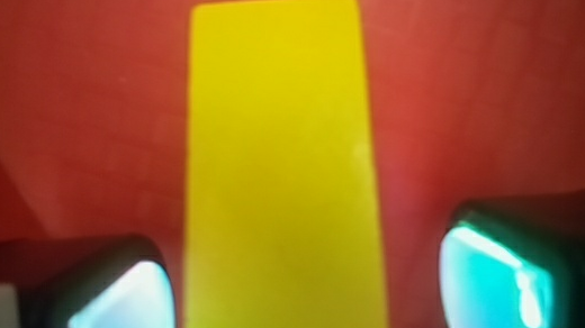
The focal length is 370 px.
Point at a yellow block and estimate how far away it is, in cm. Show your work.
Position in the image: (290, 200)
Edges: (186, 190), (377, 190)
Size in pixels = 377 - 186 = 191 px
Real size ≈ 3.5 cm
Depth = focal length × real size / size in pixels = 370 × 3.5 / 191 = 6.8 cm
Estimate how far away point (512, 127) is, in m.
0.080
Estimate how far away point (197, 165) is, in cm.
6.9
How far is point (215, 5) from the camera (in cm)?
7.3
